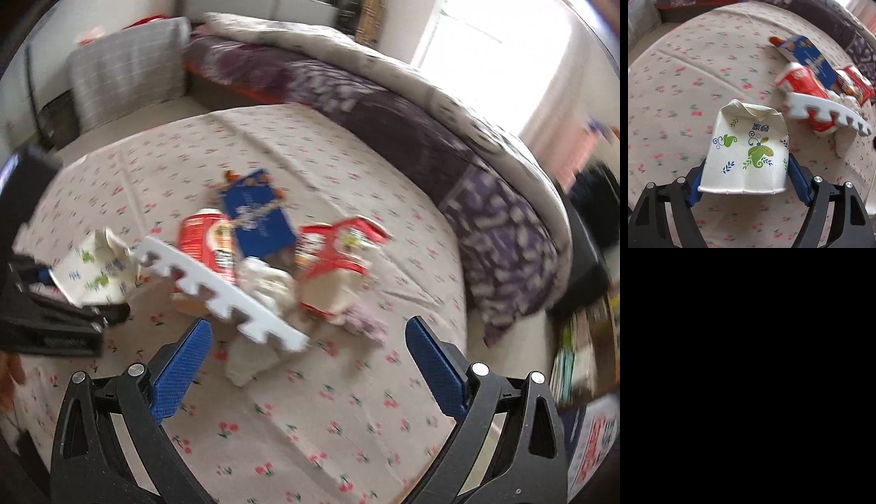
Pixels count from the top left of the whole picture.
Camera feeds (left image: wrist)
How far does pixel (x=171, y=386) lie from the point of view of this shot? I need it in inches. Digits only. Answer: 2.5
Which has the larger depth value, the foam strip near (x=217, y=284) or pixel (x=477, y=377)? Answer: foam strip near (x=217, y=284)
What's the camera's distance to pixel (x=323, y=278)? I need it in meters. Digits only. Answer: 0.165
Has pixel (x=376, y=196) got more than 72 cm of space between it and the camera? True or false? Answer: False
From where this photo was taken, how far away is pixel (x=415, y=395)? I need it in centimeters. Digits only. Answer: 17.9
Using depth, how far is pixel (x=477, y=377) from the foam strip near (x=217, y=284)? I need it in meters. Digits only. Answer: 0.149
